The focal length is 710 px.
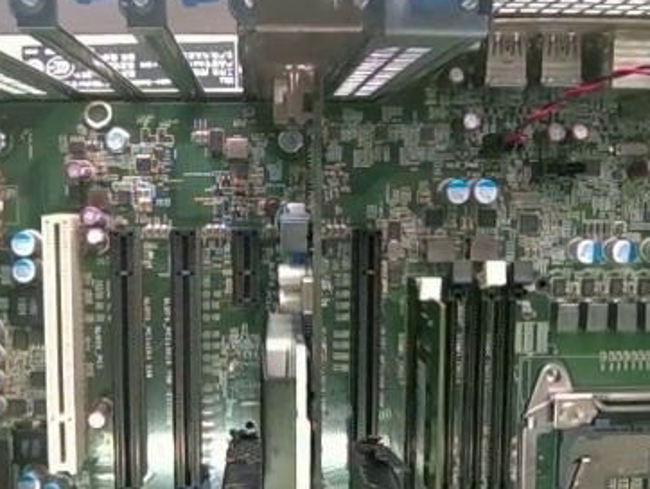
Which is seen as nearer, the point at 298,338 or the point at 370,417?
the point at 298,338

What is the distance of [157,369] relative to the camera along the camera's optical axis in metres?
0.241

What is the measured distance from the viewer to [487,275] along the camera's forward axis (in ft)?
0.758

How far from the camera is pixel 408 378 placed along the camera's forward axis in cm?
25.0

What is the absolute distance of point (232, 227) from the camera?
0.241 metres

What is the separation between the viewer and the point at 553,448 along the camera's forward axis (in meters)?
0.257

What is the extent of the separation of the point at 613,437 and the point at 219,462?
140mm

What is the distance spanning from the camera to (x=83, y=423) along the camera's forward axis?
23.7 centimetres

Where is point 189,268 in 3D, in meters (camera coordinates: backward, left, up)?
(-0.239, 0.046, -0.008)

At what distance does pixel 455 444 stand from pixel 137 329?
0.118 metres

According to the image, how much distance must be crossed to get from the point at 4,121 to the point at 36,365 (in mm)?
84

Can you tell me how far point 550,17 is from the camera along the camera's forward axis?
21.0 centimetres

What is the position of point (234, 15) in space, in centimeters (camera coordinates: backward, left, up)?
(-13.0, 1.7, 4.2)

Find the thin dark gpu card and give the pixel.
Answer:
(281, 416)

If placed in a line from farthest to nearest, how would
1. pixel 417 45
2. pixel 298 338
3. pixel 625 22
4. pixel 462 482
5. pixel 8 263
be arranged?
1. pixel 462 482
2. pixel 8 263
3. pixel 625 22
4. pixel 298 338
5. pixel 417 45

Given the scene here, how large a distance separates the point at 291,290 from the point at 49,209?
0.101 meters

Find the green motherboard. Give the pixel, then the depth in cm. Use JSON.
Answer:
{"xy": [600, 162], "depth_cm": 25.1}

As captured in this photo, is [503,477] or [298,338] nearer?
[298,338]

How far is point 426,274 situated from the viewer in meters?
0.248
